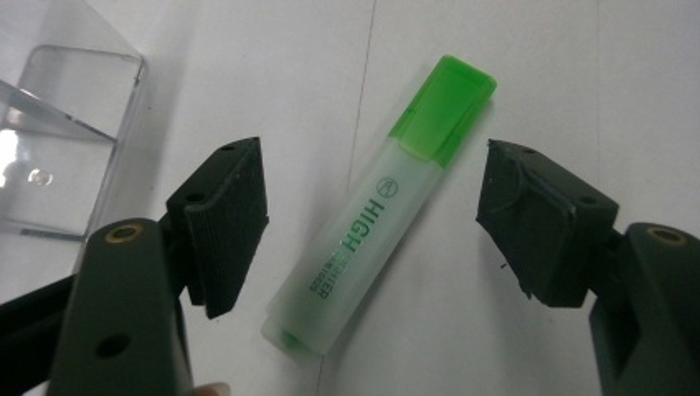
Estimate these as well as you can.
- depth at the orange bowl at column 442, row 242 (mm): not in the image
